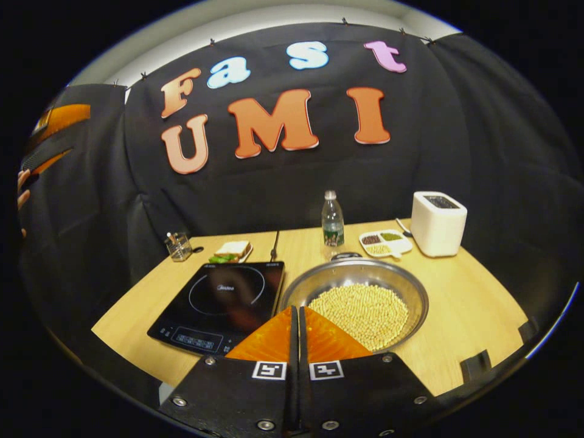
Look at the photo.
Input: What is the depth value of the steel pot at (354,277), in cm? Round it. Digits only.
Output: 39
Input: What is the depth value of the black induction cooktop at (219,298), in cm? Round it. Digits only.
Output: 36
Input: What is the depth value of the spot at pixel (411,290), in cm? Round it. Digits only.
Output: 30
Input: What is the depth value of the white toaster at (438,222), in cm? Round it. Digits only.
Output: 39
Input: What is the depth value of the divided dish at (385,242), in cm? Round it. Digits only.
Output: 55
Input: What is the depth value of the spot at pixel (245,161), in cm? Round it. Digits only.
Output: 76
